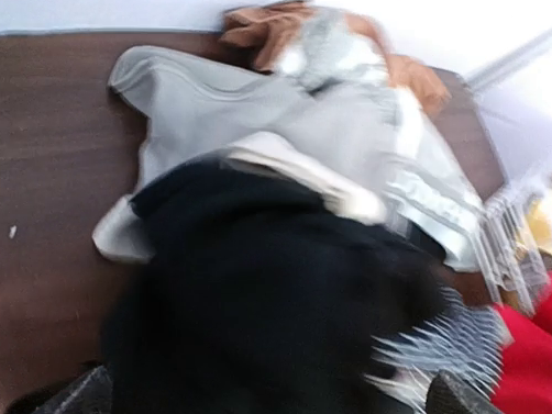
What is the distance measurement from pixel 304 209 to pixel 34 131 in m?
0.161

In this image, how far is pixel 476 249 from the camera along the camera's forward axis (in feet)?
1.100

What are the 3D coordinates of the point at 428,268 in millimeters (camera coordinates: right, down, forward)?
(80, 32, 182)

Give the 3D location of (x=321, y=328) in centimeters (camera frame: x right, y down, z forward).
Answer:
(1.7, 4.4, 12.9)

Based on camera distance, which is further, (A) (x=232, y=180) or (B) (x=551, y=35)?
(B) (x=551, y=35)

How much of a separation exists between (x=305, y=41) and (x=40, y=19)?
181 millimetres

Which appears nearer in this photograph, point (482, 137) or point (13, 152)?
point (13, 152)

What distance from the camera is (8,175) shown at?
166 mm

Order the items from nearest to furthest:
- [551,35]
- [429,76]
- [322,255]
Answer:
1. [322,255]
2. [429,76]
3. [551,35]

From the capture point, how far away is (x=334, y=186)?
6.77 inches

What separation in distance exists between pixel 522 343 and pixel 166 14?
0.405 metres

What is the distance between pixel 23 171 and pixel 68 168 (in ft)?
0.088

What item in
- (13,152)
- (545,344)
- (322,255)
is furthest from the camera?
(545,344)

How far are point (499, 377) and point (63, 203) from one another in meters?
0.358

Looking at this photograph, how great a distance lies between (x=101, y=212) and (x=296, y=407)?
143mm

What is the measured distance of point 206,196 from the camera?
0.509 ft

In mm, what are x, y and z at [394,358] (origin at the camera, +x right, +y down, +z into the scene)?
(53, 67, 149)

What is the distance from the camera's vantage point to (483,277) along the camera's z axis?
1.176ft

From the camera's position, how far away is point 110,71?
219 millimetres

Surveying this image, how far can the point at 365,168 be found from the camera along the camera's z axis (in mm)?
218

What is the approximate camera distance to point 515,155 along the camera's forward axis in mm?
537

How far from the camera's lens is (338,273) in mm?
142

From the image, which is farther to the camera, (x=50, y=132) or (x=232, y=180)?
(x=50, y=132)
